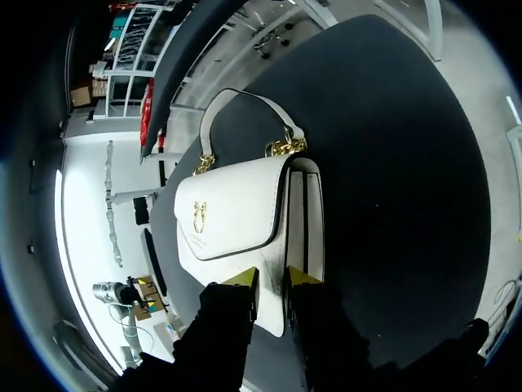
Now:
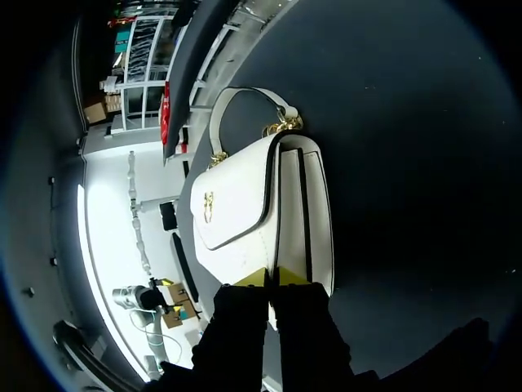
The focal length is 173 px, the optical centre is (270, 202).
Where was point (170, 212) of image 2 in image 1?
[143, 207]
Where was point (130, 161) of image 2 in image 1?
[109, 151]
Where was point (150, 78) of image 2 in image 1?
[138, 68]
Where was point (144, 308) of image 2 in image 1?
[123, 303]
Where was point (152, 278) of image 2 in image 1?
[129, 277]
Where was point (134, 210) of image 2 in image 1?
[109, 201]
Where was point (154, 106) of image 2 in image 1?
[138, 94]
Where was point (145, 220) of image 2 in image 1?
[118, 213]
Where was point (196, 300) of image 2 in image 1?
[164, 294]
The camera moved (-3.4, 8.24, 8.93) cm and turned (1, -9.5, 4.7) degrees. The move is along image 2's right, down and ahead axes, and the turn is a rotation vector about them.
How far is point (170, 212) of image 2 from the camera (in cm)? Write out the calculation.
Same point in image 1: (143, 207)
Lens distortion: too large to triangulate
Estimated depth ≈ 168.8 cm
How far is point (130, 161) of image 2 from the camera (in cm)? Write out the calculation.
Same point in image 1: (109, 151)
Lens distortion: too large to triangulate
Estimated depth ≈ 182.8 cm
